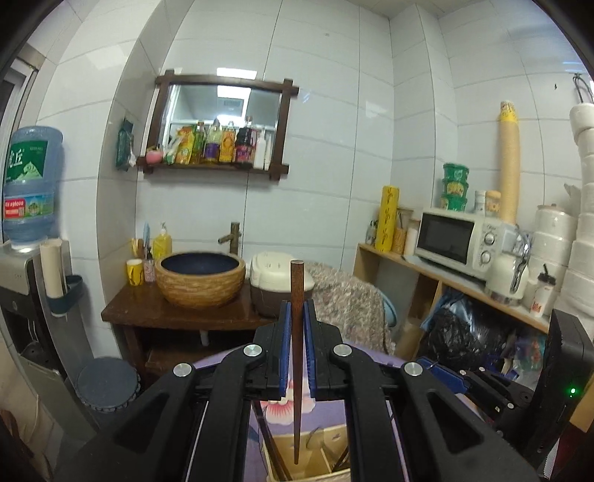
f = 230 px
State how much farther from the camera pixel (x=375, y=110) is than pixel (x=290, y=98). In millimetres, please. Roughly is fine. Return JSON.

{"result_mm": 159}

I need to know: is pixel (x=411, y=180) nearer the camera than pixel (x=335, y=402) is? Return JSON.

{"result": false}

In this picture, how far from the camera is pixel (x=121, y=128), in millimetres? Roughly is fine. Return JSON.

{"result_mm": 594}

